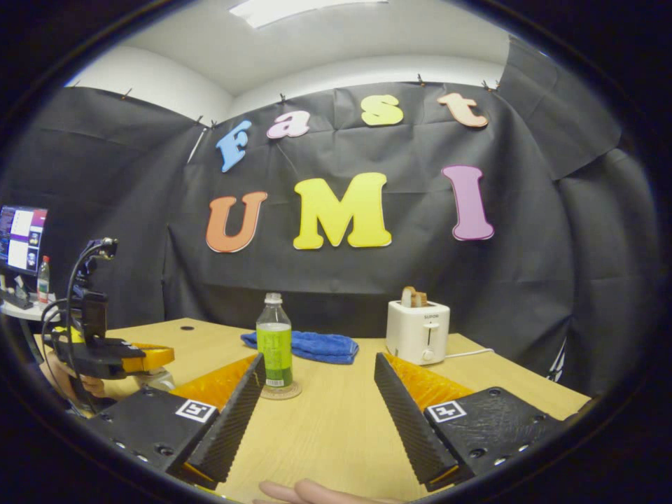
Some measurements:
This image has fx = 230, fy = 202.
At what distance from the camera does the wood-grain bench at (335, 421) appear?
0.244 meters

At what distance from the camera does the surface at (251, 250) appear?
0.871 meters

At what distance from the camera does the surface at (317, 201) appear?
0.837 meters

